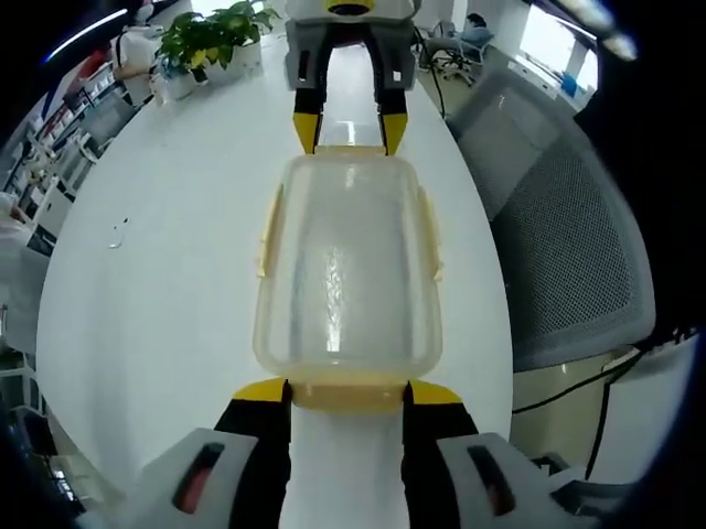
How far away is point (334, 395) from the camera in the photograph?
0.108 m

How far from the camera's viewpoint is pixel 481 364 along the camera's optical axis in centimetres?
19.8

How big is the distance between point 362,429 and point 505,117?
45.5 cm

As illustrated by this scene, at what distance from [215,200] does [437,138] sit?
1.179ft

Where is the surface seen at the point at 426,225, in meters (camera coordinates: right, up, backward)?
(0.053, 0.032, -0.154)

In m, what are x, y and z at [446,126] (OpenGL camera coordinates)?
(0.178, 0.271, -0.345)

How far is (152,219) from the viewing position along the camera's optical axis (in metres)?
0.272

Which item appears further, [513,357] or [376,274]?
[513,357]

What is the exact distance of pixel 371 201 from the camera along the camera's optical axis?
0.160 m

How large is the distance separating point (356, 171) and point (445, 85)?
123.07 inches

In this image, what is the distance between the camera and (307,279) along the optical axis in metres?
0.140

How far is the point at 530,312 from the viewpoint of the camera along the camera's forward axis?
0.225 meters

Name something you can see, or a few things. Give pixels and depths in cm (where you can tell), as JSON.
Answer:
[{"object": "potted plant", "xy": [210, 40]}, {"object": "long white table", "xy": [167, 285], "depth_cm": 23.1}]

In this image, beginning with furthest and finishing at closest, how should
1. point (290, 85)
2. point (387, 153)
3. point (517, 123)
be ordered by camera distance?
1. point (517, 123)
2. point (387, 153)
3. point (290, 85)

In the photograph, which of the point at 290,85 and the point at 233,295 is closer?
the point at 290,85

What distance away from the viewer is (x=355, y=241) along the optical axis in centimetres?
14.9

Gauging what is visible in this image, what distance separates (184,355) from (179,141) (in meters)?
0.459

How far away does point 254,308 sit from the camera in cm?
22.2
